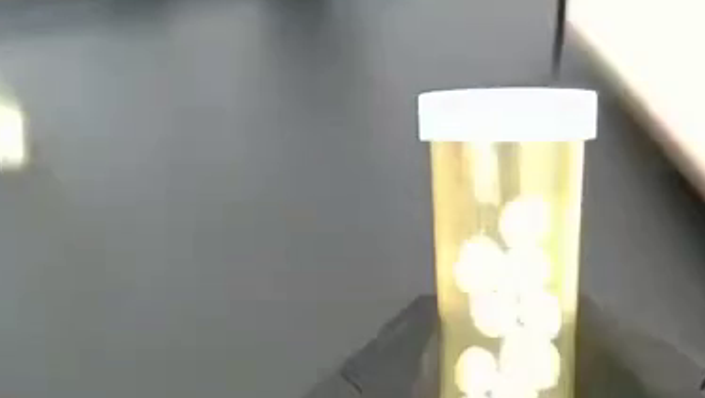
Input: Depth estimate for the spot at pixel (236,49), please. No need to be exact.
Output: 0.48 m
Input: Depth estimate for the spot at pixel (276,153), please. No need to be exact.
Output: 0.39 m
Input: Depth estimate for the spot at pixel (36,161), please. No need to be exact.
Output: 0.42 m
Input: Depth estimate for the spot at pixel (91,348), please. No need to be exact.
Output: 0.31 m
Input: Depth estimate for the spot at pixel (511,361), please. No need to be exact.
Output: 0.09 m
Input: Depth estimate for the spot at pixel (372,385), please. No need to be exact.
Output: 0.07 m
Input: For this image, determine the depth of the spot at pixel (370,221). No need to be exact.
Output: 0.33 m
